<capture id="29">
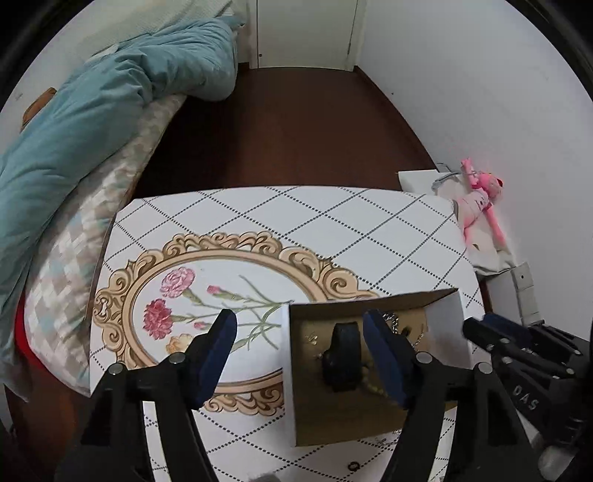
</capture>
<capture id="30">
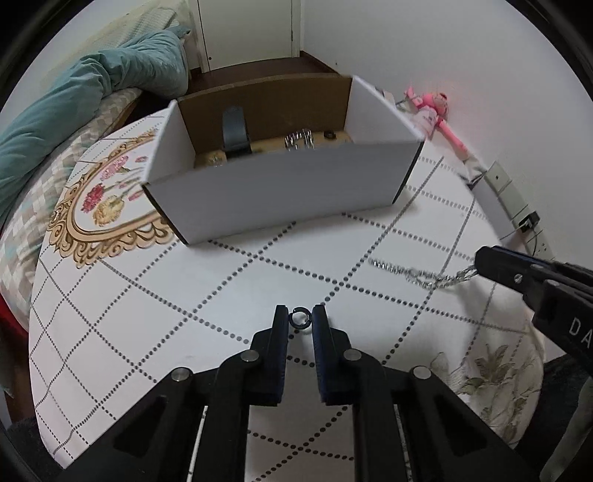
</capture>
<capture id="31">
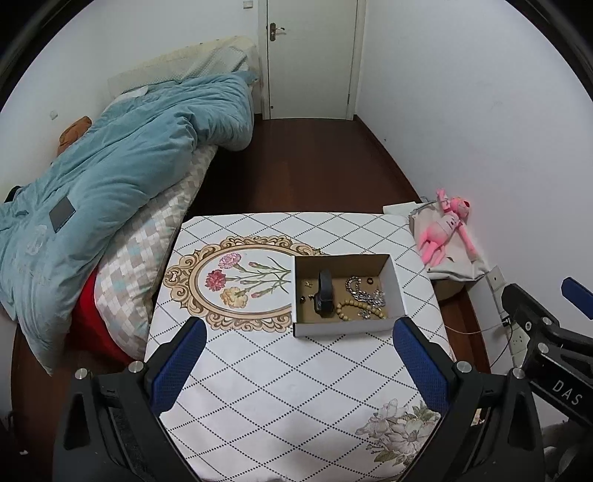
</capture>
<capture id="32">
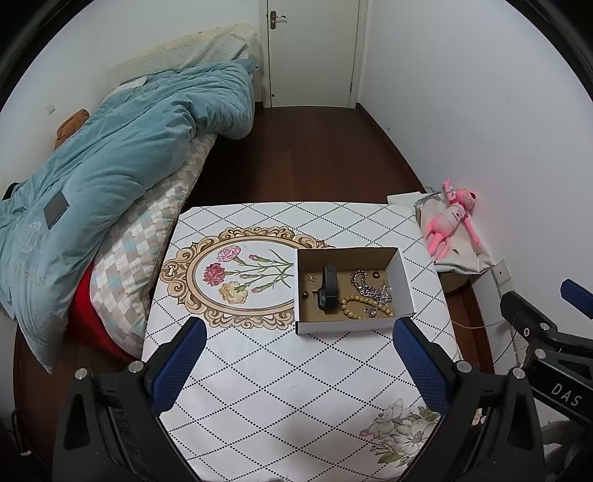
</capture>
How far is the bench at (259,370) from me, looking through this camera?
0.308 metres.
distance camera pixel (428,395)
0.066 metres.
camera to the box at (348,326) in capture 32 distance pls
0.316 metres.
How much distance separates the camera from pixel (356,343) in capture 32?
0.335 metres.
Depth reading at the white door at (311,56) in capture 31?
1.456 metres.
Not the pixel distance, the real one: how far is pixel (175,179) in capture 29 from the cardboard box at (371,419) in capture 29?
1.054 metres.
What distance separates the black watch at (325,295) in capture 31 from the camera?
0.357 metres.
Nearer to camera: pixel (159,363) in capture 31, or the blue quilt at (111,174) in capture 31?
Pixel (159,363) in capture 31.
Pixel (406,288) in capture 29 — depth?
0.256 metres.
